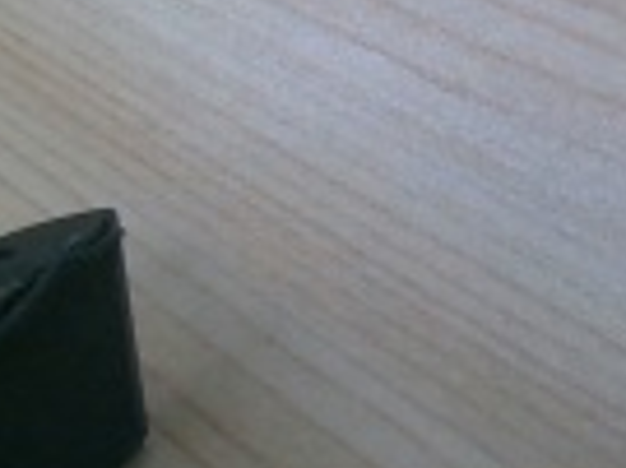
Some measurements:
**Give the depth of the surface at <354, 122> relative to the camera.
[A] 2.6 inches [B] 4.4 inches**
B

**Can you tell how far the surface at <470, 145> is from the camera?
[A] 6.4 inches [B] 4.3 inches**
B

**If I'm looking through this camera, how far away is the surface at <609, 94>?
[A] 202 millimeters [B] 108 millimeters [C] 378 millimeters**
B

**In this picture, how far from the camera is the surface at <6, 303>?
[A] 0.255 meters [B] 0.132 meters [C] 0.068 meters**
C

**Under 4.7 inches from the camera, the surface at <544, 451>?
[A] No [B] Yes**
B

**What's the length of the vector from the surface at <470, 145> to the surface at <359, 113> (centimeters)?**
1.3 centimeters

